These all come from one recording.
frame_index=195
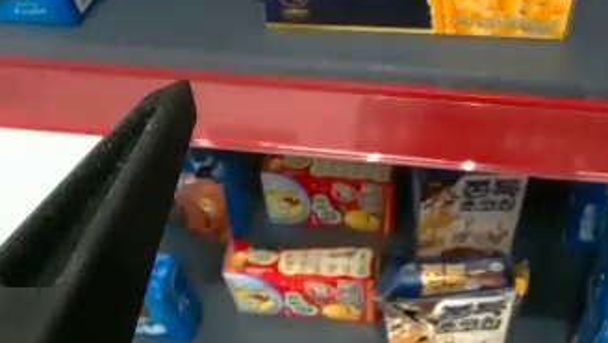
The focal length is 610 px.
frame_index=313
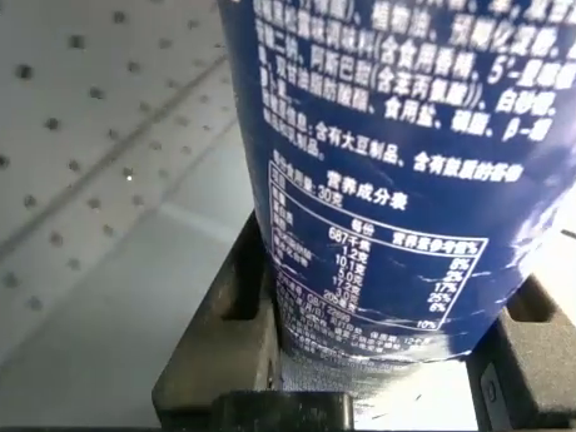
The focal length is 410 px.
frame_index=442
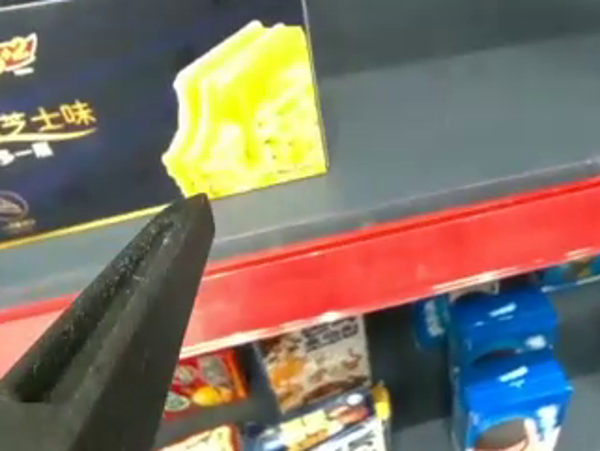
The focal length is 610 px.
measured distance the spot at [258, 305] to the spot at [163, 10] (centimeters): 13
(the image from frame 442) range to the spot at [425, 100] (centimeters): 34
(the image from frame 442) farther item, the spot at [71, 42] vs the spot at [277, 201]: spot at [277, 201]
